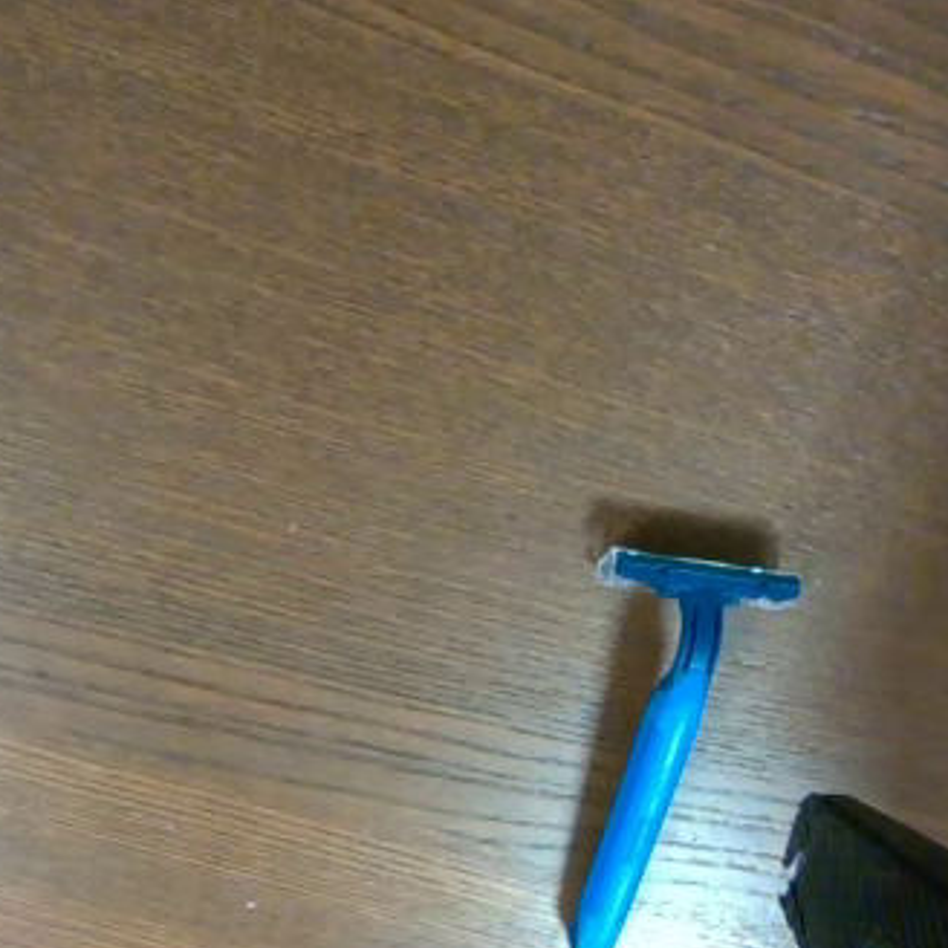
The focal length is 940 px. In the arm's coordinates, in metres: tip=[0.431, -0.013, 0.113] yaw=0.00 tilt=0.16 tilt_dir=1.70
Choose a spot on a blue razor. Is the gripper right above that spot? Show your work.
Blue razor: at (706, 585)
Spot straight below the gripper: (360, 509)
Gap right in the image ≈ 0.075 m
Gap up in the image ≈ -0.013 m
Image right, in the arm's axes = (cos(yaw), sin(yaw)) = (cos(0.00), sin(0.00)) = (1.000, 0.000)
Image up, in the arm's axes = (-sin(yaw), cos(yaw)) = (0.000, 1.000)
Move = gap right * image right + gap up * image up = 0.075 * (1.000, 0.000) + (-0.013) * (0.000, 1.000) = (0.075, -0.013) m
Goal = tip + move = (0.431, -0.013) + (0.075, -0.013) = (0.506, -0.026) m
Distance to move = sqrt(0.075^2 + (-0.013)^2) = 0.076 m
Lined up (within 0.02 m)? 0.076 >= 0.02, so no
